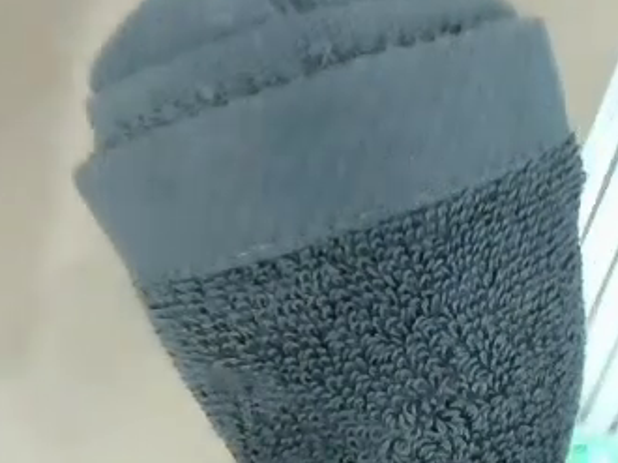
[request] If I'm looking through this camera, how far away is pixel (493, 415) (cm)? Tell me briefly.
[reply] From the lens, pixel (493, 415) is about 9.5 cm away.
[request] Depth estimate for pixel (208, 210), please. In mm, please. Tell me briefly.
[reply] Pixel (208, 210) is at a depth of 89 mm.
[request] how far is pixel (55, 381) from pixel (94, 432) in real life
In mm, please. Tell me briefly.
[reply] The distance from pixel (94, 432) to pixel (55, 381) is 31 mm.
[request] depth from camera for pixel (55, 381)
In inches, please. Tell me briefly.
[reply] The distance from the camera to pixel (55, 381) is 12.0 in.
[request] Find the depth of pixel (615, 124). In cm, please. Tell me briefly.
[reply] The distance from the camera to pixel (615, 124) is 41.3 cm.
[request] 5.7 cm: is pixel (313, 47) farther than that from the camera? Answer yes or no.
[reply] yes
